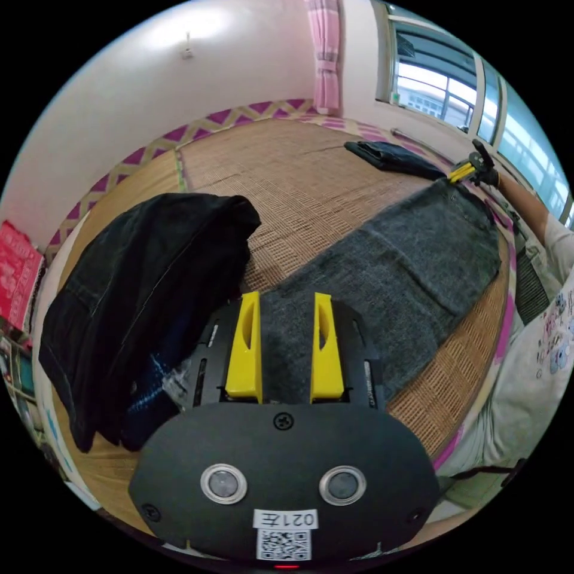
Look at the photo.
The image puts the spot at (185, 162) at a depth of 589 mm.
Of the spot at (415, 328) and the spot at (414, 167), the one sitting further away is the spot at (414, 167).
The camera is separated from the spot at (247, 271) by 252 mm.
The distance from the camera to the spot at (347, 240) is 249 mm.
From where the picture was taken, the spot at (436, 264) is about 234 mm away.
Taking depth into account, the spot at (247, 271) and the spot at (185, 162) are 833 mm apart.
